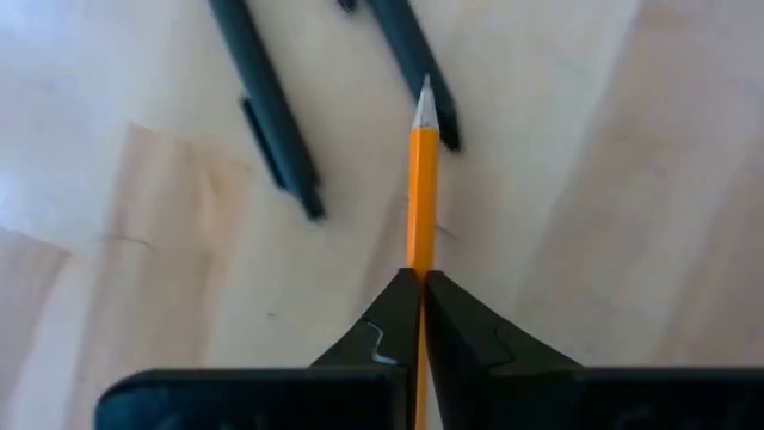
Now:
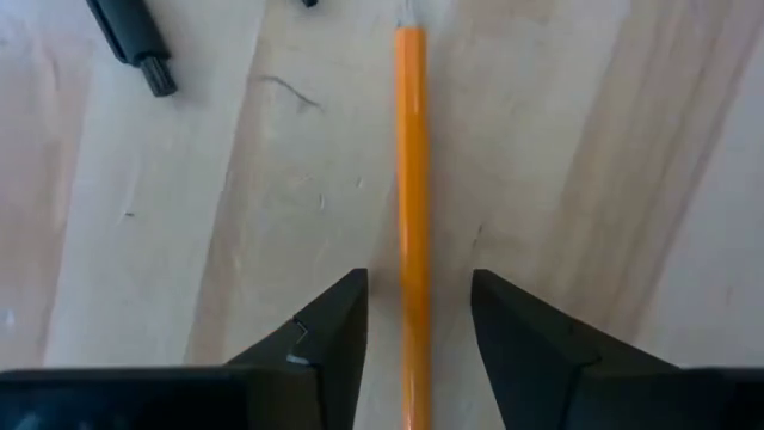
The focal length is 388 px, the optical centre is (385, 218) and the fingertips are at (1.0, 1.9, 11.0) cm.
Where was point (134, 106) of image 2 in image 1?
[283, 224]
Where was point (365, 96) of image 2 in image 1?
[495, 229]
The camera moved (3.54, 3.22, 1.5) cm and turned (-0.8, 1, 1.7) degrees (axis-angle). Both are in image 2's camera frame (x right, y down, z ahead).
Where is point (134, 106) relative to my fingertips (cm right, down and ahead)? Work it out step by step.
Match in image 1: (283, 224)
Lens distortion: small
With the camera's turn undone = (283, 224) rotated by (0.8, -1, -1.7) degrees = (276, 222)
Shift in x = 276 − 134 = 142 px
Pixels from centre = 276 − 385 = -109 px
Depth = (focal length × move right − pixels from centre × move ahead) ÷ shift = (388 × 3.54 − (-109) × 1.5) ÷ 142 = (1373.52 − (-163.5)) ÷ 142 = 1537.02 ÷ 142 = 10.8 cm
Right of the camera = (x − centre x) × depth ÷ focal length = (134 − 385) × 10.8 ÷ 388 = -7.0 cm
Down from the camera = (y − centre y) × depth ÷ focal length = (106 − 218) × 10.8 ÷ 388 = -3.1 cm
From the fingertips = (right, down, depth) − fingertips = (-7.0, -3.1, 10.8) − (1.0, 1.9, 11.0) = (-8.0, -5.0, -0.2) cm
Would the fingertips close on that exact spot? no
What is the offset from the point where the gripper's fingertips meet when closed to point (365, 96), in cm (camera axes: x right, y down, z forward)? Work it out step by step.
Match in image 1: (495, 229)
Lens distortion: small
With the camera's turn undone = (495, 229) rotated by (0.8, -1, -1.7) degrees = (488, 220)
Shift in y = 220 − 96 = 124 px
Pixels from centre = 220 − 218 = 2 px
Depth = (focal length × move down − pixels from centre × move ahead) ÷ shift = (388 × 3.22 − 2 × 1.5) ÷ 124 = (1249.36 − 3) ÷ 124 = 1246.36 ÷ 124 = 10.1 cm
Right of the camera = (x − centre x) × depth ÷ focal length = (365 − 385) × 10.1 ÷ 388 = -0.5 cm
Down from the camera = (y − centre y) × depth ÷ focal length = (96 − 218) × 10.1 ÷ 388 = -3.2 cm
From the fingertips = (right, down, depth) − fingertips = (-0.5, -3.2, 10.1) − (1.0, 1.9, 11.0) = (-1.5, -5.1, -0.9) cm
Would the fingertips close on that exact spot? no
